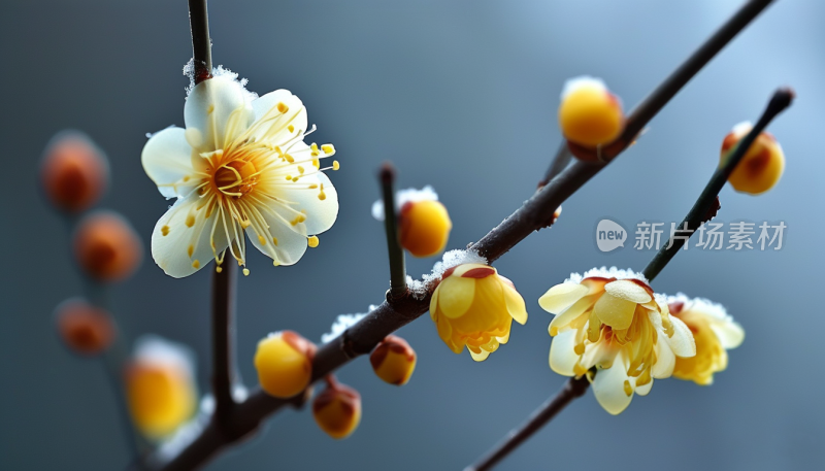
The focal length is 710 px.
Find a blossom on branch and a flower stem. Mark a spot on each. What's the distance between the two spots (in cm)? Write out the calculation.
Blossom on branch: at (238, 178), depth ≈ 9.1 cm
Flower stem: at (716, 186), depth ≈ 7.6 cm
Offset across the image ≈ 5.5 cm
Depth offset = 9.1 - 7.6 = 1.5 cm
Distance = sqrt(offset across the image^2 + depth offset^2) = sqrt(5.5^2 + 1.5^2) = 5.7 cm
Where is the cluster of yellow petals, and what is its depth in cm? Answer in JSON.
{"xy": [615, 334], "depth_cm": 8.5}
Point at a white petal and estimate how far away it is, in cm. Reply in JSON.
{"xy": [187, 238], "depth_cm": 8.8}
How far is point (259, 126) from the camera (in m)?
0.090
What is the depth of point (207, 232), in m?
0.090
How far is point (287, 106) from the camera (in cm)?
8.9
